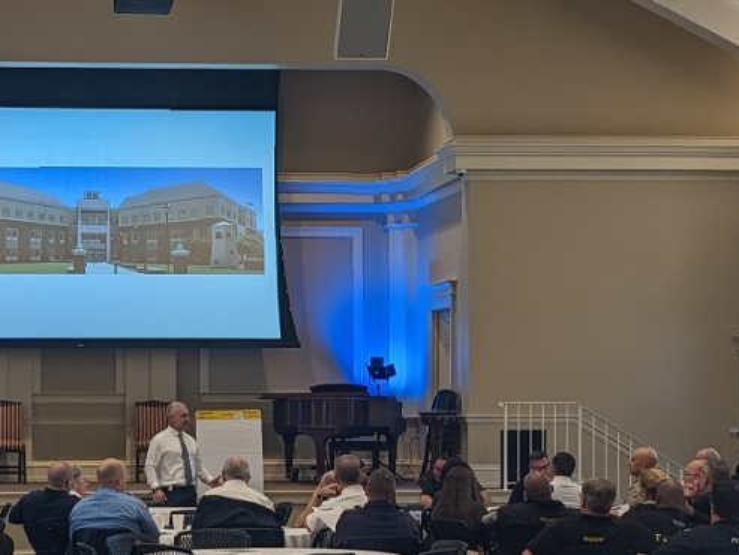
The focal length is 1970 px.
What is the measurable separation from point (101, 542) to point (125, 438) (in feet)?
28.6

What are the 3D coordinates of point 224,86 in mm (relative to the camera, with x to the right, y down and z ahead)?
(-1316, -1729, 17783)

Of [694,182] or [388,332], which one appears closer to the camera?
[694,182]

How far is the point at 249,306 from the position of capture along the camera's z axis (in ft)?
58.1

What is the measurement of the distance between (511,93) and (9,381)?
5.52 meters

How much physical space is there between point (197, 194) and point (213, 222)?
0.97ft

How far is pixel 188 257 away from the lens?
58.3 ft

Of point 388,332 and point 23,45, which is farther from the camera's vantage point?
point 388,332

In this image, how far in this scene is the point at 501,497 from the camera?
15.1 meters

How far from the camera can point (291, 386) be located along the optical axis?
18.8 meters

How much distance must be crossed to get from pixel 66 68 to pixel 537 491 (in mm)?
8769

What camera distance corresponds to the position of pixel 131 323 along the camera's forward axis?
17581mm

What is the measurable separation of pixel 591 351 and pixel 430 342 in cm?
236

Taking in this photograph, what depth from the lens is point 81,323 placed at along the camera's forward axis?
17534mm

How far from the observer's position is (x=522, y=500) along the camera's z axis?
1073 cm

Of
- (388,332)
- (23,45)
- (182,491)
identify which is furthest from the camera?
(388,332)

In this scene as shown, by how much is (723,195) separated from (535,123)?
5.40ft

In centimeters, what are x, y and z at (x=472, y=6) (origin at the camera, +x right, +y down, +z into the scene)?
(83, -218, 1580)

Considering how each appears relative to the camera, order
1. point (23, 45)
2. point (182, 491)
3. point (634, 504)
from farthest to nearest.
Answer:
point (23, 45)
point (182, 491)
point (634, 504)

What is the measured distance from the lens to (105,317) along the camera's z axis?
1757 centimetres

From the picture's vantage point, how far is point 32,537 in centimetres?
1042

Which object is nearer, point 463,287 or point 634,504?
point 634,504

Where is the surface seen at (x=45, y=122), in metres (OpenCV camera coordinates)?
(-2.89, -1.39, 17.57)
